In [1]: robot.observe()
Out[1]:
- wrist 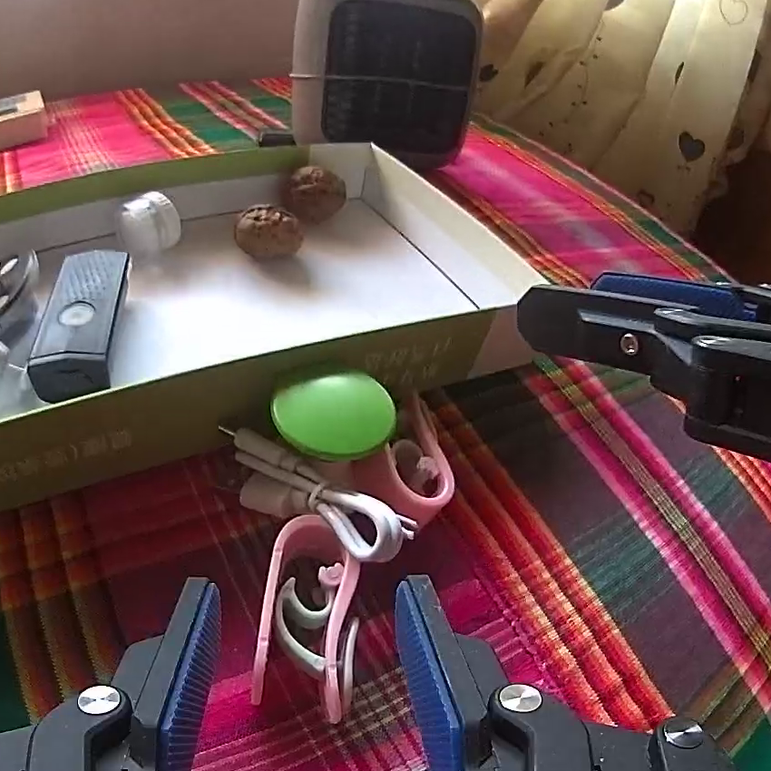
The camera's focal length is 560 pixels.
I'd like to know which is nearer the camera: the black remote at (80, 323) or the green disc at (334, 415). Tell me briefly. The green disc is in front.
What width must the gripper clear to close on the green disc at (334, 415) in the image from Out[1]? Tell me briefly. Best guess: 33 mm.
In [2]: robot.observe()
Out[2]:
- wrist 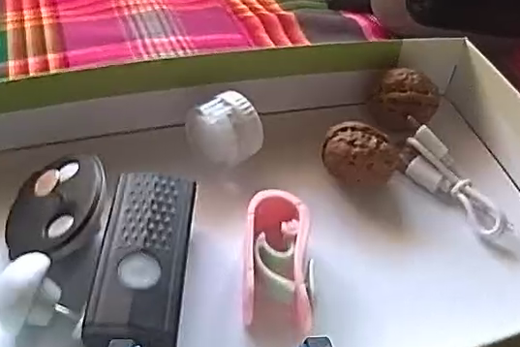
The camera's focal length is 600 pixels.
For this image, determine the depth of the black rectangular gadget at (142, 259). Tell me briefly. The black rectangular gadget at (142, 259) sits about 175 mm away.
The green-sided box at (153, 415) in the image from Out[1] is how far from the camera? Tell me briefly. 144 mm from the camera.
